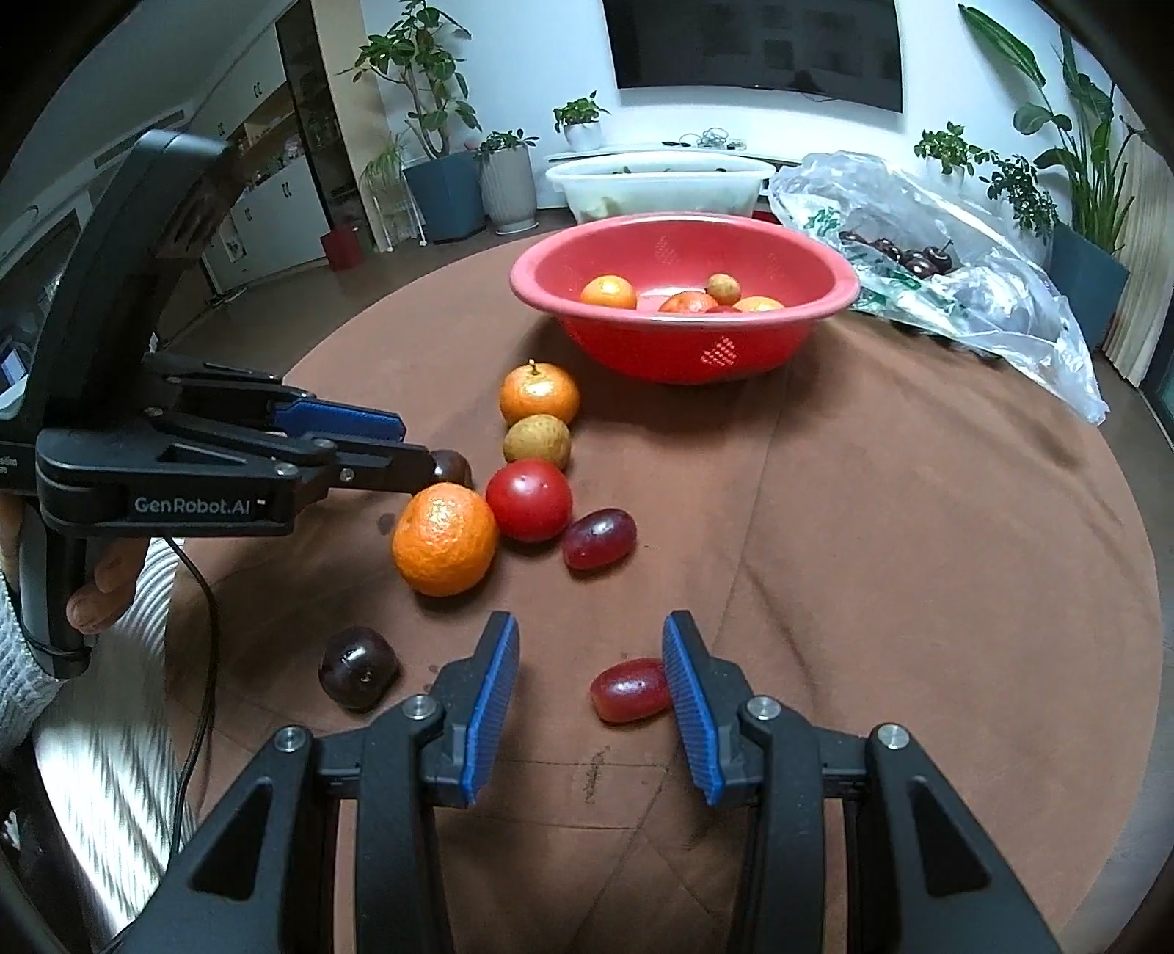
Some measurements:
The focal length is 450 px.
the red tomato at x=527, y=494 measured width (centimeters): 2.8
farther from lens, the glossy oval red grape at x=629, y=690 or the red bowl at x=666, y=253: red bowl
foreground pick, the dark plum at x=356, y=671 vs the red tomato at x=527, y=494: dark plum
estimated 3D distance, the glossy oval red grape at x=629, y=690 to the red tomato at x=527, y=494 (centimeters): 7.4
